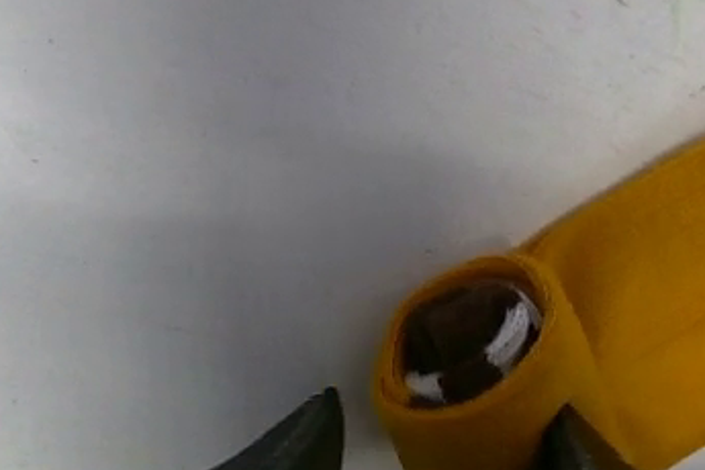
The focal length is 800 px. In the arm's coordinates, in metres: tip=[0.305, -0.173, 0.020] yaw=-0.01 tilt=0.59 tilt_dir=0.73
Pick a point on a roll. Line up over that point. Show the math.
Roll: at (473, 419)
Where the gripper would land: (441, 416)
Offset right in the image ≈ -0.001 m
Offset up in the image ≈ 0.009 m
Image right, in the arm's axes = (cos(yaw), sin(yaw)) = (cos(-0.01), sin(-0.01)) = (1.000, -0.010)
Image up, in the arm's axes = (-sin(yaw), cos(yaw)) = (0.010, 1.000)
Move = offset right × image right + offset up × image up = -0.001 × (1.000, -0.010) + 0.009 × (0.010, 1.000) = (-0.001, 0.009) m
Goal = tip + move = (0.305, -0.173) + (-0.001, 0.009) = (0.304, -0.164) m
Length of the move = √((-0.001)² + 0.009²) = 0.009 m
Lined up already (within 0.02 m)? 0.009 < 0.02, so yes
